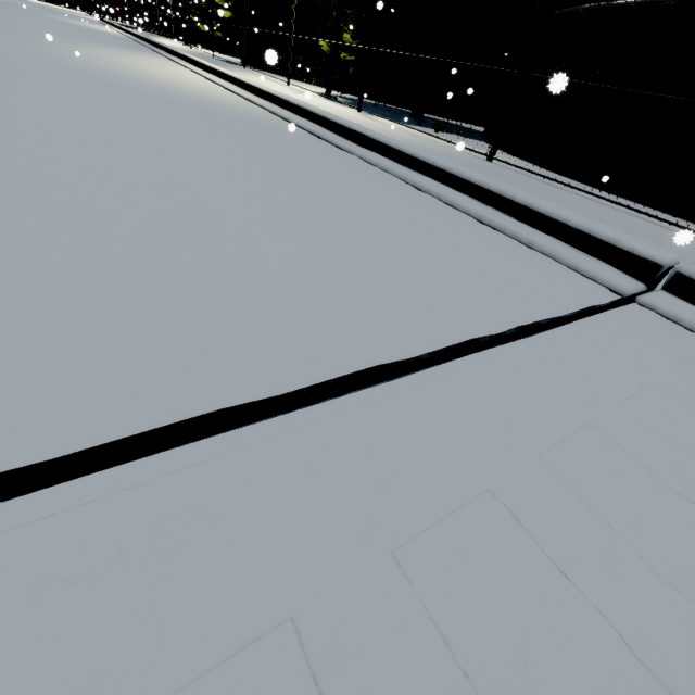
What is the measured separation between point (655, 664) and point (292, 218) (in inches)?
112

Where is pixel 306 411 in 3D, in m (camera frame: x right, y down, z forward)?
(-0.14, 0.22, 1.23)

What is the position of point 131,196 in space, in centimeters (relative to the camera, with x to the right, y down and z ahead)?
(-148, -104, 239)

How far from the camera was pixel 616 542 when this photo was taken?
42.0 inches

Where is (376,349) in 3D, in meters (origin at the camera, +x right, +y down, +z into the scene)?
(0.13, 0.01, 1.59)

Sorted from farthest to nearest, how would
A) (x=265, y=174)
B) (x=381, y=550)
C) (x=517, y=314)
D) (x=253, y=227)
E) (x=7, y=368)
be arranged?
(x=265, y=174)
(x=253, y=227)
(x=517, y=314)
(x=7, y=368)
(x=381, y=550)

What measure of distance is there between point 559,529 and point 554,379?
0.81 m

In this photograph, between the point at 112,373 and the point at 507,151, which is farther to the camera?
the point at 507,151

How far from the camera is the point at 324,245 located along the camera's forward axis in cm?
237

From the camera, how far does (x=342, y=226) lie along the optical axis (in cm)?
275

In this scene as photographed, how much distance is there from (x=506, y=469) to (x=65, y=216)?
8.41 feet

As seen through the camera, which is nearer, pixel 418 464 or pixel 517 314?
pixel 418 464

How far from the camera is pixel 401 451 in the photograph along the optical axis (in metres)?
1.17

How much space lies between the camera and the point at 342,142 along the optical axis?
5594 millimetres

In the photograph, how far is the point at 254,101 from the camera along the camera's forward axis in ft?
25.3

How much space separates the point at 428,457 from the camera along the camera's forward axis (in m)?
1.18

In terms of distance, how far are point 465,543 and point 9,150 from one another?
383 cm

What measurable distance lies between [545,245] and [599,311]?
842 mm

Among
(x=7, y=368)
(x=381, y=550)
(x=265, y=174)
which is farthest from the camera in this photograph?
(x=265, y=174)

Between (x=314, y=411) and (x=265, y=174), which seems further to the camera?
(x=265, y=174)

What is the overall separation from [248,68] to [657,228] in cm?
1979

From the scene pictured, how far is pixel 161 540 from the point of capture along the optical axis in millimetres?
840

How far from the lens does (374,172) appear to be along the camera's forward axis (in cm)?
462
